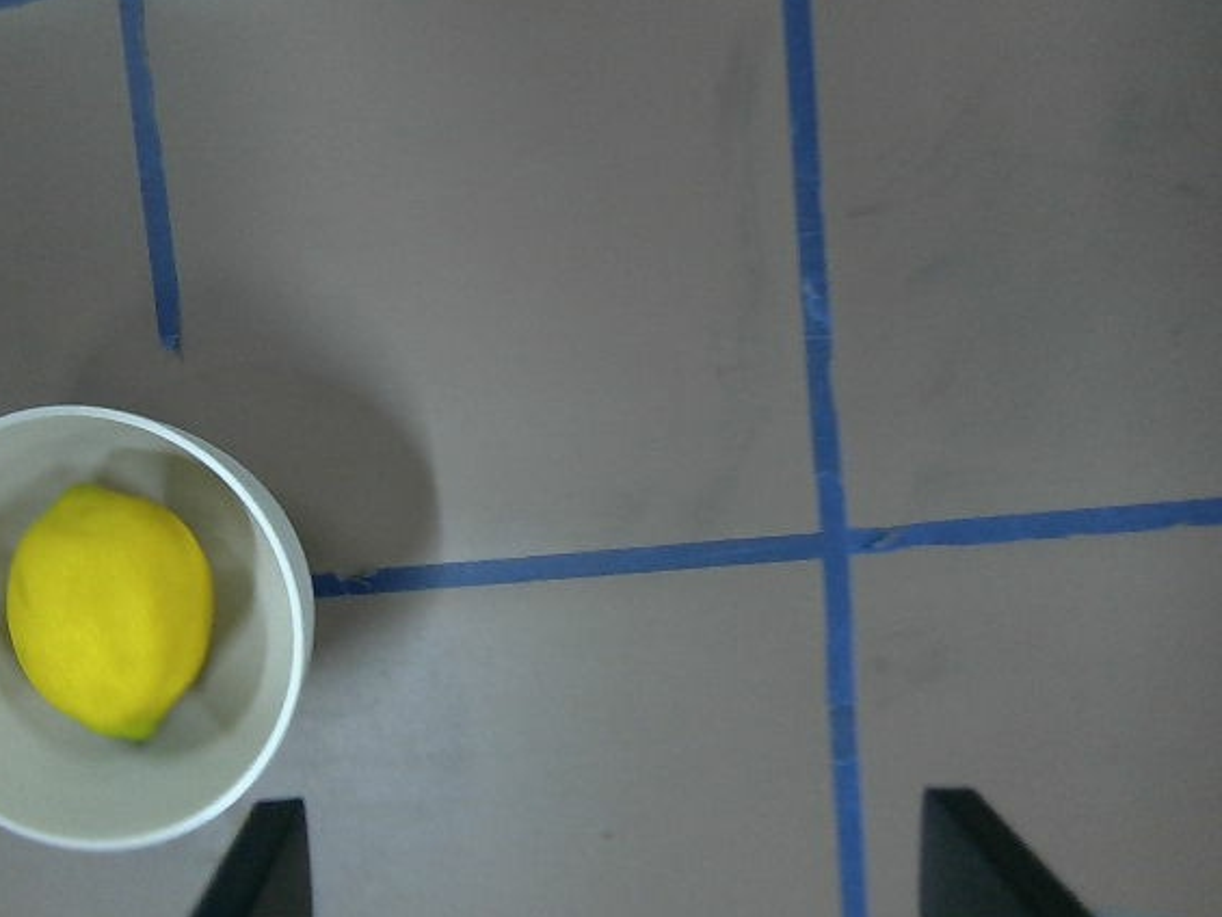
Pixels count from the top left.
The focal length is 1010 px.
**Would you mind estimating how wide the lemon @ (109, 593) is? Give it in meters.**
0.07 meters

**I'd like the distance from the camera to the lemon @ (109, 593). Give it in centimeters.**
34 centimeters

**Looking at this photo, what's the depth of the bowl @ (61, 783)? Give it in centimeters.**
36 centimeters

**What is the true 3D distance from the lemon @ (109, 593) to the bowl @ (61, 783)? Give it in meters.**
0.08 meters

